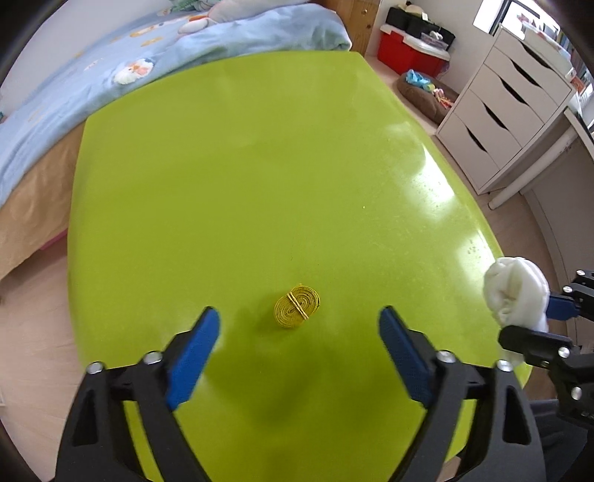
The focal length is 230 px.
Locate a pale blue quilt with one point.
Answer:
(111, 63)

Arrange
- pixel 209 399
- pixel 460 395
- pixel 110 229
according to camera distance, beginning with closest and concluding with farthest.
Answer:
pixel 460 395 → pixel 209 399 → pixel 110 229

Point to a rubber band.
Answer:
(297, 311)

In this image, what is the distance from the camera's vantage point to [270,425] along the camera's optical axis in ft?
0.382

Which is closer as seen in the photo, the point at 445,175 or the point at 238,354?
the point at 238,354

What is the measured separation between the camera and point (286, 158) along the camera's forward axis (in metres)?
0.190

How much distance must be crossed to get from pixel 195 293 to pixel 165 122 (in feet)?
0.672

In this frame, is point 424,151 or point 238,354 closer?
point 238,354

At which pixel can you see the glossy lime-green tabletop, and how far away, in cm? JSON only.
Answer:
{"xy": [237, 178], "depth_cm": 17.8}

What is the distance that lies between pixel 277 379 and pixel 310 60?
414mm

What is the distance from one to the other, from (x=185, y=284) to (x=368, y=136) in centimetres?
22.3

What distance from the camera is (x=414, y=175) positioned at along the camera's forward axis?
203 mm

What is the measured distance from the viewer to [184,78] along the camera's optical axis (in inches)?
9.34

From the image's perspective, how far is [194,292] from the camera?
143mm

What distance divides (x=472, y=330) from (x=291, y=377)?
16.0 centimetres

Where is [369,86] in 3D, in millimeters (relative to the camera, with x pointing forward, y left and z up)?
(262, -104, 245)

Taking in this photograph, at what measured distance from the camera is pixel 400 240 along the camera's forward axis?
0.568 ft

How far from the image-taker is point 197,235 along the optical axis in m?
0.158

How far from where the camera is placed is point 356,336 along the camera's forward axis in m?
0.144

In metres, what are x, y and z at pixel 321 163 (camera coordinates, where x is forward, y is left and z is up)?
(0.192, -0.019, 0.078)
